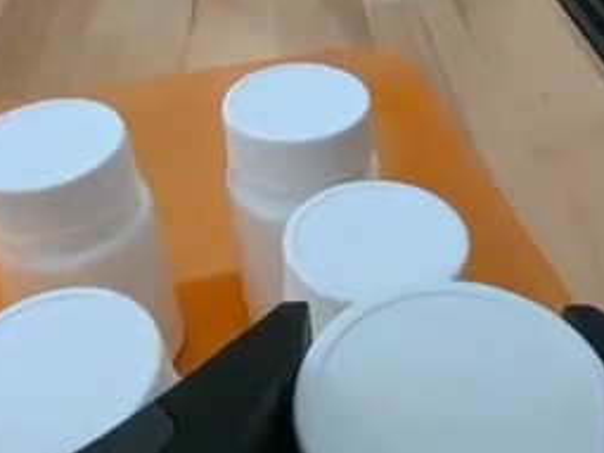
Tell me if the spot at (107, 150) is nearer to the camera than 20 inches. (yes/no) yes
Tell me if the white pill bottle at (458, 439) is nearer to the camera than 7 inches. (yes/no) yes
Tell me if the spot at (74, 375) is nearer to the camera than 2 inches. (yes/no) no
